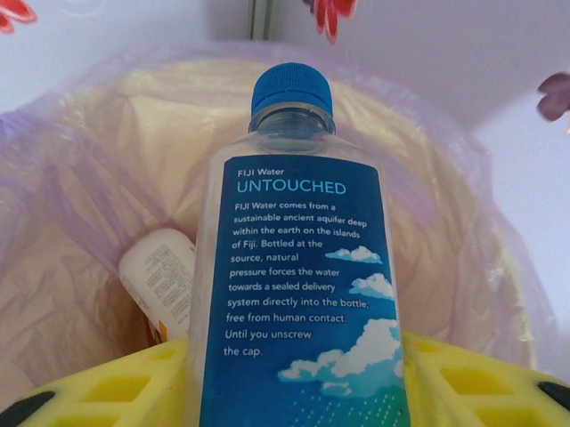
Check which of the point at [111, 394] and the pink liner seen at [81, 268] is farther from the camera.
The pink liner seen at [81, 268] is further.

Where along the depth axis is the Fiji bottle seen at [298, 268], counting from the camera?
I'd estimate 6.9 centimetres.

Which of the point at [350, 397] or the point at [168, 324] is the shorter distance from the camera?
The point at [350, 397], it seems.

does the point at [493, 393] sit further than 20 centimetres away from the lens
No.

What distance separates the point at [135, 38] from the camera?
Around 41.5 centimetres.

